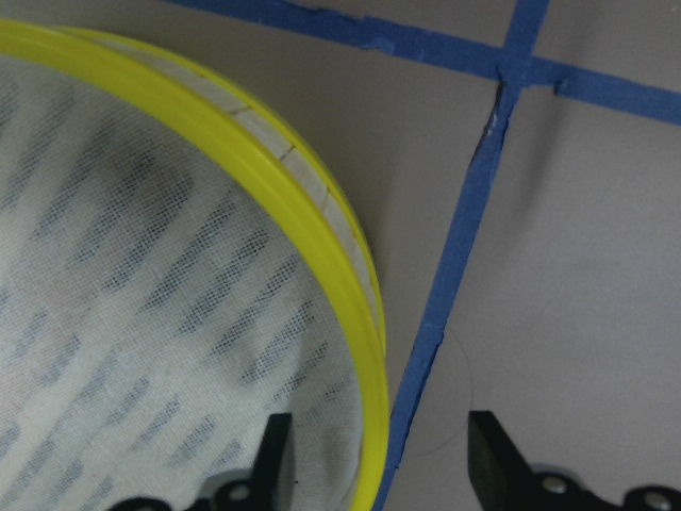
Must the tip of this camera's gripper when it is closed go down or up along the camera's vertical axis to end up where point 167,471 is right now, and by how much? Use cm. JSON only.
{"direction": "down", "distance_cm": 2.6}

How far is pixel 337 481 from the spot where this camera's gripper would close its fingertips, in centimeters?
3.9

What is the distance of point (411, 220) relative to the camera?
0.579ft

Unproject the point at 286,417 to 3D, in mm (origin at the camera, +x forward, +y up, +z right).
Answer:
(152, -51, -19)

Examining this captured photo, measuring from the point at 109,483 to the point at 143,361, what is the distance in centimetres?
6.2

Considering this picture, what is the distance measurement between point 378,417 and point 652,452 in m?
0.145

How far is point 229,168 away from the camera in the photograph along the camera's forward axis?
0.112 m

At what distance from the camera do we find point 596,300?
0.184m

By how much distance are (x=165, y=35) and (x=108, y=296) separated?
0.089 meters

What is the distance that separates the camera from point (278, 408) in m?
0.179

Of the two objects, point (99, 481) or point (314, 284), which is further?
point (99, 481)

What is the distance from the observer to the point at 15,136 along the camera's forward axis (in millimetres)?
150

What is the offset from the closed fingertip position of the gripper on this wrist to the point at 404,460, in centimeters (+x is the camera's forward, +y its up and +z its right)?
(5.5, -3.1, 1.4)

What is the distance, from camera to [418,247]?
180mm

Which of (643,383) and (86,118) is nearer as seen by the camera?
(86,118)

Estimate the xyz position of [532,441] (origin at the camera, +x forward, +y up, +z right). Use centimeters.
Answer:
(20.8, -8.0, 7.8)

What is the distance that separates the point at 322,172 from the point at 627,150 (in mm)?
102

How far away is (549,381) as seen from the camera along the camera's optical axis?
0.197 metres

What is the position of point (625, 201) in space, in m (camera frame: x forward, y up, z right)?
(0.171, 0.018, 0.097)

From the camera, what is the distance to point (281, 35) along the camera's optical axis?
15.8cm

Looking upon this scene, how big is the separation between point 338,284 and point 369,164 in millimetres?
62

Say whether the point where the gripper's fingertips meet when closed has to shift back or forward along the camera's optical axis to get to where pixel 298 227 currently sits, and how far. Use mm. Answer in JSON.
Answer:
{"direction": "back", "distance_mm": 43}

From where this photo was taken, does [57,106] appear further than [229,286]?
No

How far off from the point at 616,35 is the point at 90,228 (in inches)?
7.02

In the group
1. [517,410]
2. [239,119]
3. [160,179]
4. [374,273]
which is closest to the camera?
[239,119]

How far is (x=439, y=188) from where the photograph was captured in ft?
0.565

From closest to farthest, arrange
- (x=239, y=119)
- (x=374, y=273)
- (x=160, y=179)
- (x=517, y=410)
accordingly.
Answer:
(x=239, y=119), (x=160, y=179), (x=374, y=273), (x=517, y=410)
